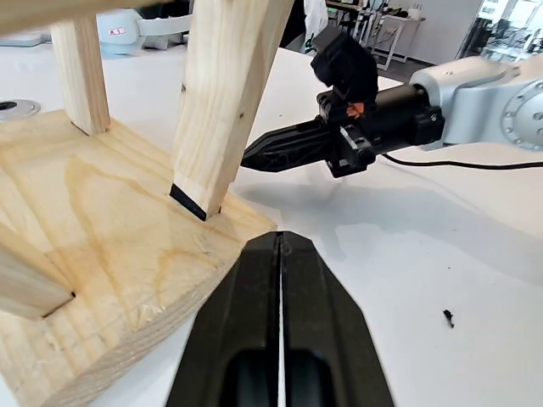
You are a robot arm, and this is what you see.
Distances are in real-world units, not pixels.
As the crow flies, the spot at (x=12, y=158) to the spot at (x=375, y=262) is 0.279 m.
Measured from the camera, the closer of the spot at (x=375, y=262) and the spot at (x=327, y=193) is the spot at (x=375, y=262).
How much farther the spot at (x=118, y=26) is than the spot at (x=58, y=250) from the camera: 0.308 m.
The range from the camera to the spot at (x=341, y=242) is 0.202 m.
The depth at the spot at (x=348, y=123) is 0.191 m.
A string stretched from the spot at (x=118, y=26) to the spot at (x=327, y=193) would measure 0.493 m.
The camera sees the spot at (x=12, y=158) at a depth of 0.187 m.
